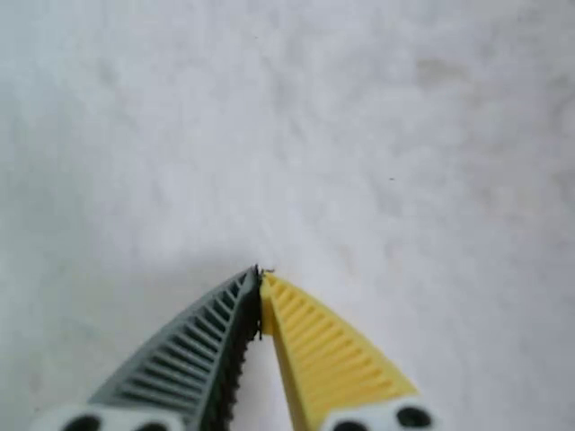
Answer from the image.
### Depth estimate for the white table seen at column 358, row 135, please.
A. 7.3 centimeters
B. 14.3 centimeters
B. 14.3 centimeters

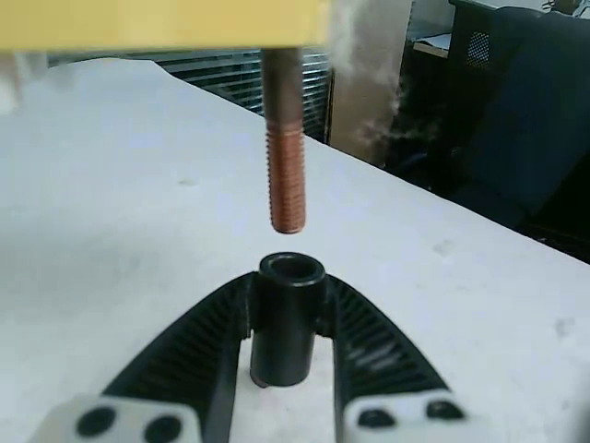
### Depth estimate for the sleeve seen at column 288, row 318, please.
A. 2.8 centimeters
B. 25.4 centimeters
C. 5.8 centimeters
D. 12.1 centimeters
D. 12.1 centimeters

